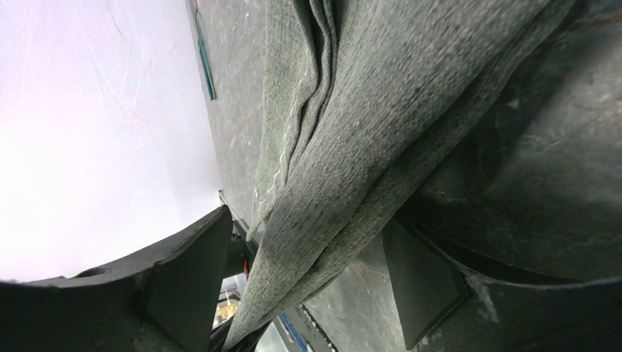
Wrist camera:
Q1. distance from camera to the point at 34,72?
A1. Around 0.634 m.

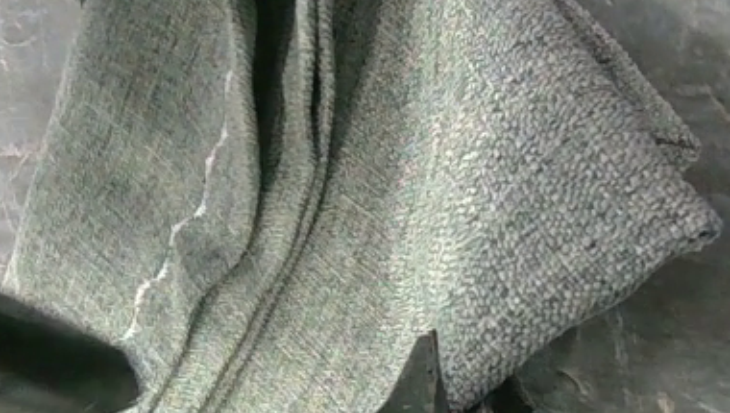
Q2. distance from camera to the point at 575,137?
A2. Around 0.130 m.

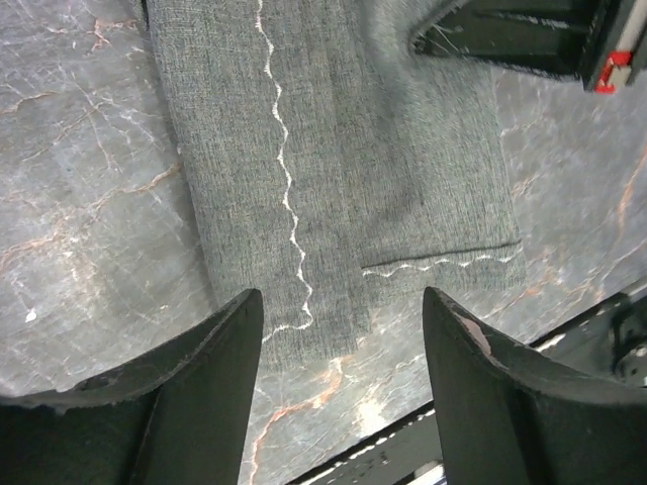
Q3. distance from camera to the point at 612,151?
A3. Around 0.321 m.

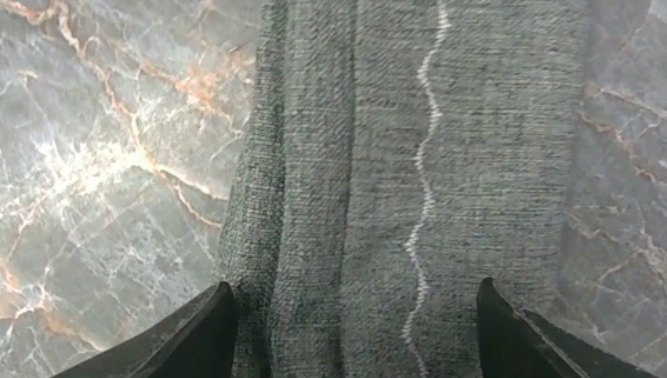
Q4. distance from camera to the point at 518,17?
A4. Around 0.158 m.

